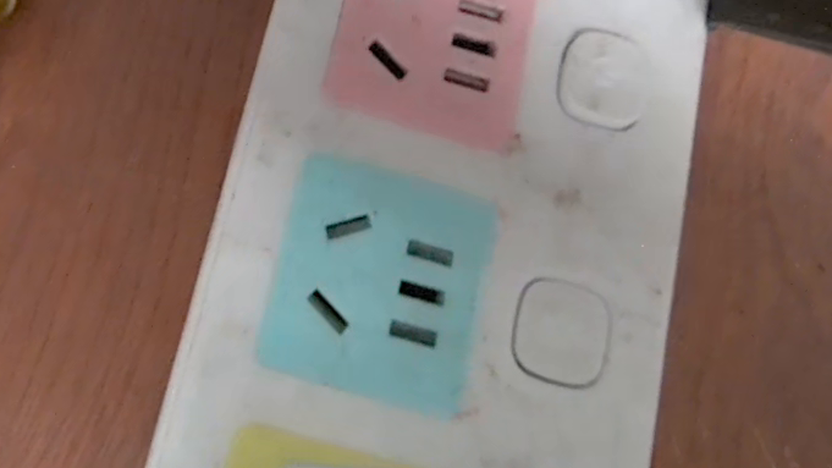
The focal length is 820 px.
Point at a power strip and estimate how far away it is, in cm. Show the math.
Pixel: (425, 325)
Opposite edges: (190, 313), (652, 436)
Size in the image = √((652 - 190)² + (436 - 313)²) = 478 px
Real size ≈ 7.6 cm
Depth = focal length × real size / size in the image = 820 × 7.6 / 478 = 13.0 cm
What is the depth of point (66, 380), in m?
0.154
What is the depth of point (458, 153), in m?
0.139
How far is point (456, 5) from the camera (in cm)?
14.4
